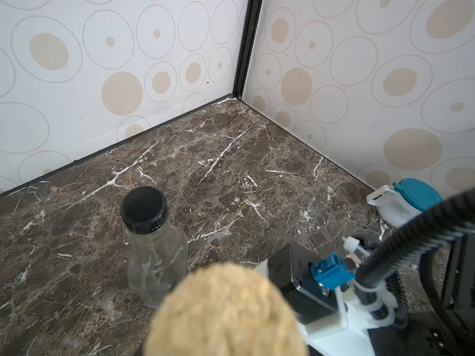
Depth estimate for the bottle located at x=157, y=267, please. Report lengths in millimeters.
About 167 mm
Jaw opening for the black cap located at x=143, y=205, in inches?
About 1.1 in
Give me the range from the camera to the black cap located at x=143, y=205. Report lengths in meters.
About 0.126 m
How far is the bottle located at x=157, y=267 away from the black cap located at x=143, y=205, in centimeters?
About 6.8 cm
